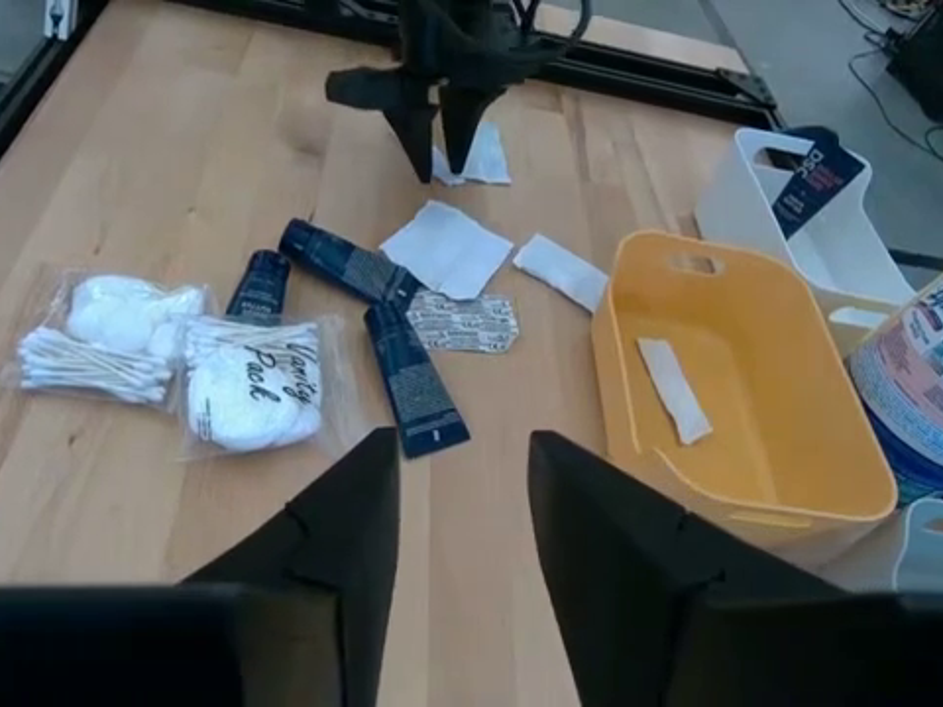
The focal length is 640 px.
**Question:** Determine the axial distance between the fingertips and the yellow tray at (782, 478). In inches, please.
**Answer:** ~10.7 inches

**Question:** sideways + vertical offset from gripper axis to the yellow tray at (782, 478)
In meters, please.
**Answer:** Right: 0.237 meters, down: 0.175 meters

